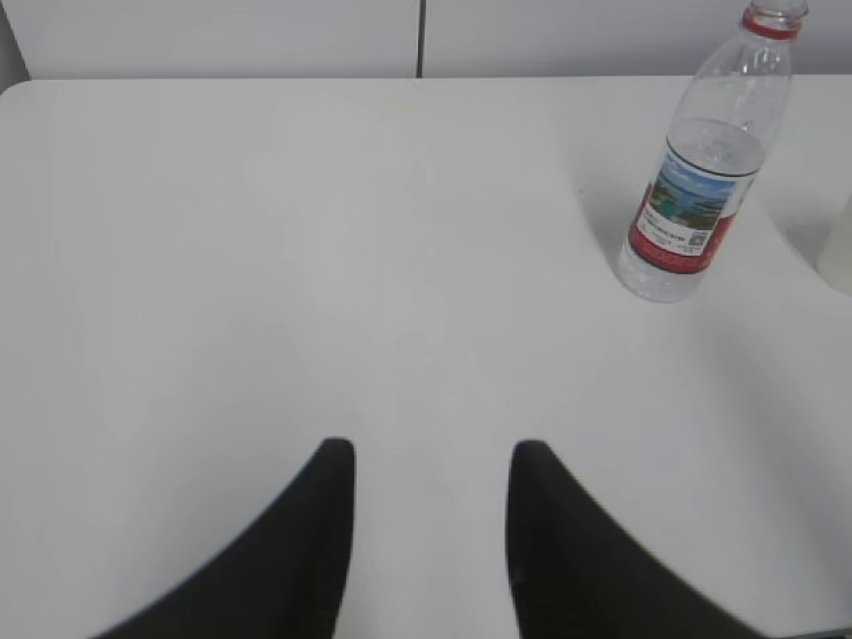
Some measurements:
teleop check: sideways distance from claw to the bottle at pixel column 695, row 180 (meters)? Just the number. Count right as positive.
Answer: +0.165
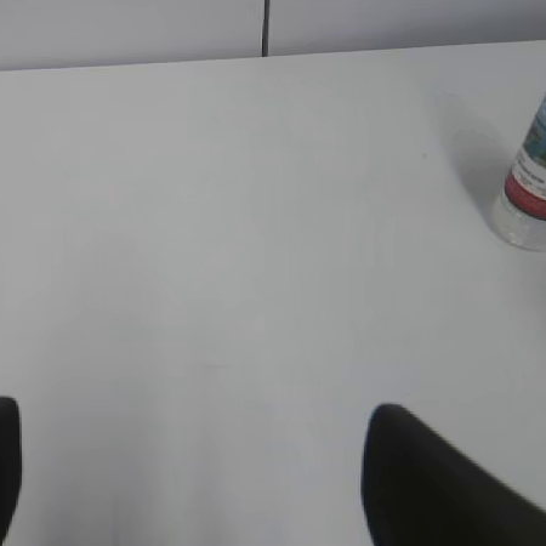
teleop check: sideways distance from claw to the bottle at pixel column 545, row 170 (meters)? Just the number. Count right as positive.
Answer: +0.237
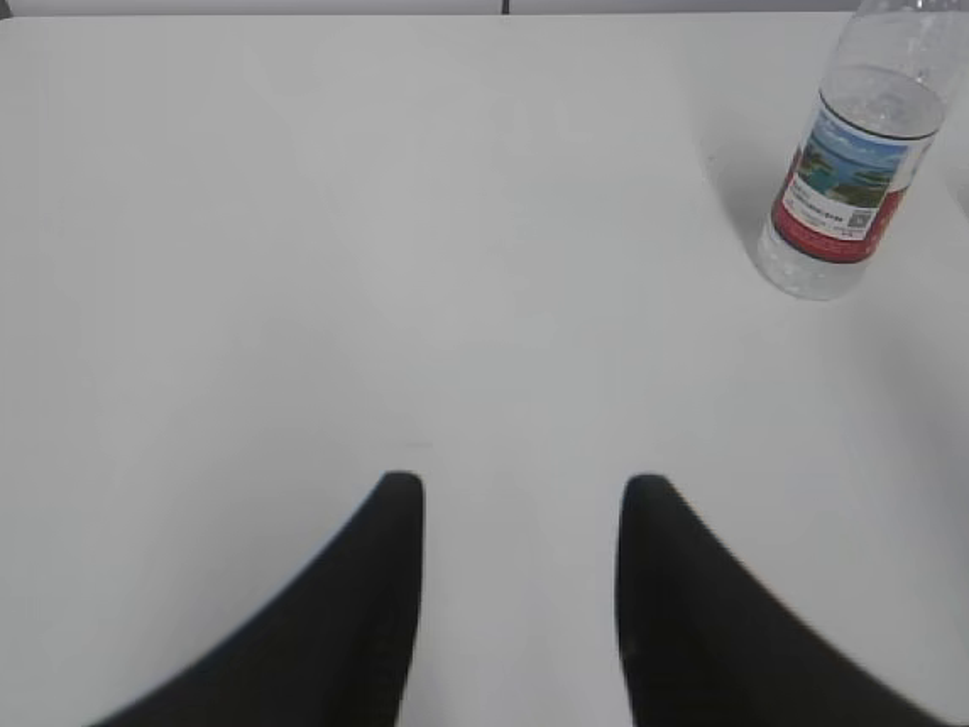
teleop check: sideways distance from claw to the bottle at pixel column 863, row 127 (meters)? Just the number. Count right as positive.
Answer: +0.166
